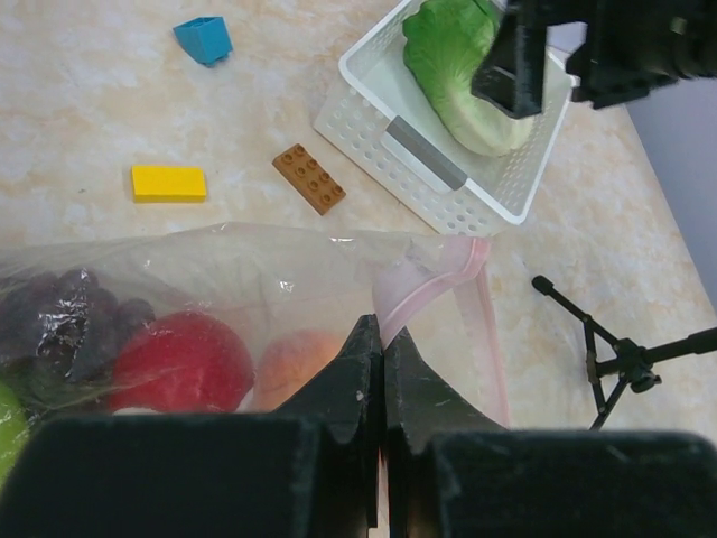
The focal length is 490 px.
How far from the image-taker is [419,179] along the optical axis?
0.42 m

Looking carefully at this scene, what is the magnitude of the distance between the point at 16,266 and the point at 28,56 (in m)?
0.17

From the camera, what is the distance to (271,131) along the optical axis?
44.3cm

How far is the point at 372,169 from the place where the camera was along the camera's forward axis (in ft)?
1.49

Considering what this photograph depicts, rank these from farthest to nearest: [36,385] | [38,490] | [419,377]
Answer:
[36,385]
[419,377]
[38,490]

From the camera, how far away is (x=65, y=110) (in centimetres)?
36.3

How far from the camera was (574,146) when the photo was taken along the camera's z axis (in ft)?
2.24

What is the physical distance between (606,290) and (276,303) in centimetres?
43.5

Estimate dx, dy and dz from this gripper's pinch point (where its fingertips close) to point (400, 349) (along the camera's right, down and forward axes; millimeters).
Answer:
(3, 0, -33)

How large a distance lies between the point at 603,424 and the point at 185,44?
0.54m

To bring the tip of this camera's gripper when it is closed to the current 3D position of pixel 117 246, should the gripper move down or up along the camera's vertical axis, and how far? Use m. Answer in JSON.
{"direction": "up", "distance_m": 0.035}

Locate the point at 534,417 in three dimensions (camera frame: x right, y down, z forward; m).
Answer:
(0.167, 0.140, 0.449)

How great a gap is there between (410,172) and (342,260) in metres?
0.10

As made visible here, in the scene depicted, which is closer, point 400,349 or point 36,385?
point 400,349

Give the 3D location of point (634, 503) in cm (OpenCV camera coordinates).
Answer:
(1.8, 1.5, 3.0)

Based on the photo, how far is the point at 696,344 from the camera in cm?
39.6

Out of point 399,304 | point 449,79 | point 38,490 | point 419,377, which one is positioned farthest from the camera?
point 449,79

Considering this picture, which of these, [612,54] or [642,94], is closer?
[612,54]

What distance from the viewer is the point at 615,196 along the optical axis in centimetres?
68.1

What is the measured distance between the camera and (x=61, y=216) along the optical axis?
1.089 ft

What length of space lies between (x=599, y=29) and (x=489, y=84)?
0.08 m

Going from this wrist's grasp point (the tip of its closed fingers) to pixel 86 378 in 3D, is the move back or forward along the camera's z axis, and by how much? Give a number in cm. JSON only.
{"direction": "forward", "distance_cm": 12.7}

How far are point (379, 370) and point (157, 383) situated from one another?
0.21m

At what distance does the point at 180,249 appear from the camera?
0.35m

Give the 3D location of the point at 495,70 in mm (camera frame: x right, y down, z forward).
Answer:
(92, -133, 320)

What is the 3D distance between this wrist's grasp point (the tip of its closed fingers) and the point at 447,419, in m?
0.07

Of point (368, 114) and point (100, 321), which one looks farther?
point (368, 114)
